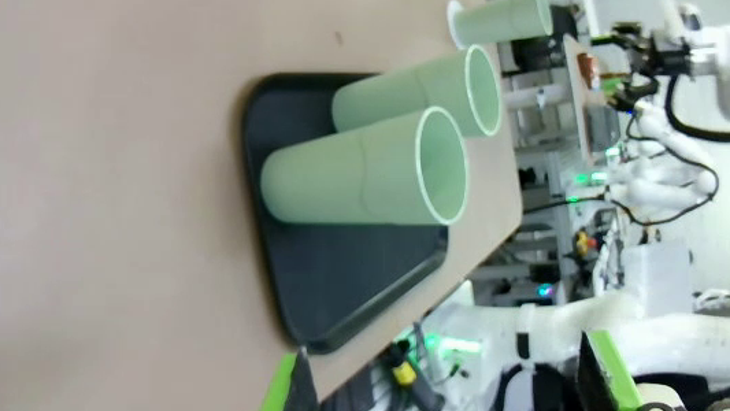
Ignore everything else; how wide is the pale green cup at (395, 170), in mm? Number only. 71
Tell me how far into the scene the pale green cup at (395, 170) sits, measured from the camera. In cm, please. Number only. 33.3
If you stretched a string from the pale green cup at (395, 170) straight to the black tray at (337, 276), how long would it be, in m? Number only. 0.200
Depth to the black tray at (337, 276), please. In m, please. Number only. 0.491
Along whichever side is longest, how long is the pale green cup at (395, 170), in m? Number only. 0.172
